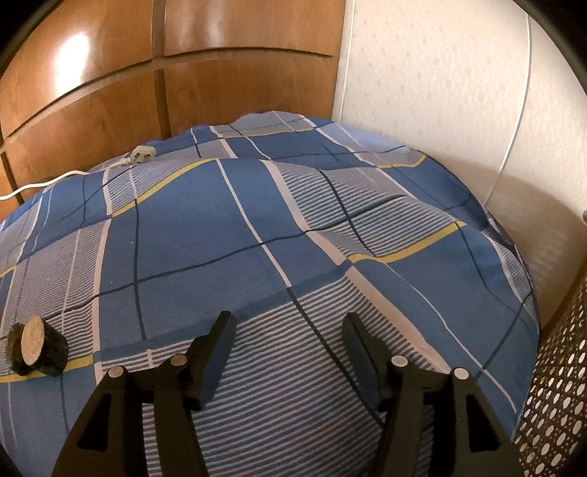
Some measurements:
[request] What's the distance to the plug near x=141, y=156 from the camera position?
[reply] Roughly 24.4 centimeters
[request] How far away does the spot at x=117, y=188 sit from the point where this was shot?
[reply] Roughly 19.0 centimeters
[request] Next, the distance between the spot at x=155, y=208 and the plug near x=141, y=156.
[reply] Roughly 13.4 centimeters
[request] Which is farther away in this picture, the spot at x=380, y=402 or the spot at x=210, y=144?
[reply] The spot at x=210, y=144
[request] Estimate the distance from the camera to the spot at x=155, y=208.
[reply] Roughly 18.7 centimeters
